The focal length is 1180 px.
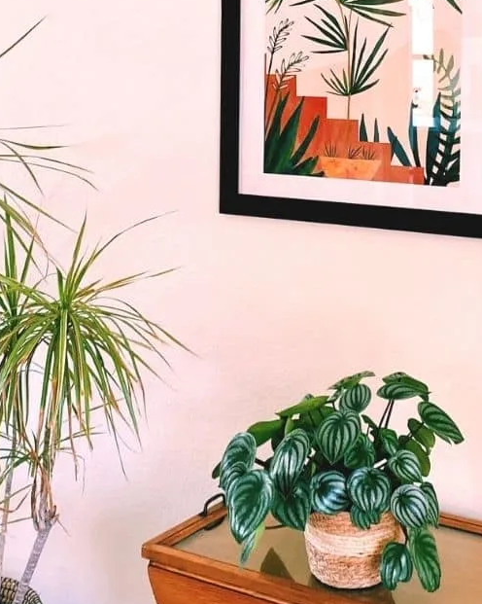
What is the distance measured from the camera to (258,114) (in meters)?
2.06

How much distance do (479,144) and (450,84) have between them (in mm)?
109

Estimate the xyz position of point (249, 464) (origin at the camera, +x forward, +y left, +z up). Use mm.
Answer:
(1758, -14, -231)

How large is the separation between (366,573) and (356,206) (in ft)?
1.96

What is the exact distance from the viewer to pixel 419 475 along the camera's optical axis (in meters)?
1.67

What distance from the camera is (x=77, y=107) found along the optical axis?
233 centimetres

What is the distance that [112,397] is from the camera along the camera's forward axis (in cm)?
206

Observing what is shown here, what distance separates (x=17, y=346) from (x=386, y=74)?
2.45ft

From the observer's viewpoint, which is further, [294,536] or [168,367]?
[168,367]

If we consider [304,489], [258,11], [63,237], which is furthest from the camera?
[63,237]

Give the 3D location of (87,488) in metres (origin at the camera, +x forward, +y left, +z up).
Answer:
(2.44, 0.30, -0.36)

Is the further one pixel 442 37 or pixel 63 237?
pixel 63 237

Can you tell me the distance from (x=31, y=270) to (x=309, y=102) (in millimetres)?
763

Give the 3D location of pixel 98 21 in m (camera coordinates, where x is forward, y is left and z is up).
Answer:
(2.26, 0.28, 0.54)

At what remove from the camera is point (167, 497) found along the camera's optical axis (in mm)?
2325

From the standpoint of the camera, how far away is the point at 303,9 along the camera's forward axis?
1973 millimetres

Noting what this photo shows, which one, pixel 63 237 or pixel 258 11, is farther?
pixel 63 237

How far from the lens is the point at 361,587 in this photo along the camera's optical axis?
1707 millimetres

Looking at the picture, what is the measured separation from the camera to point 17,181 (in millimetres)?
2443

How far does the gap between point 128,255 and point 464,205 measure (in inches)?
28.9

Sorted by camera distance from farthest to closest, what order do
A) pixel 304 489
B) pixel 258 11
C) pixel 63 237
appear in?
pixel 63 237
pixel 258 11
pixel 304 489

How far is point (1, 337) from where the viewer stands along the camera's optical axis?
2.03 m

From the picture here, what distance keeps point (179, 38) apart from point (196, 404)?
679mm
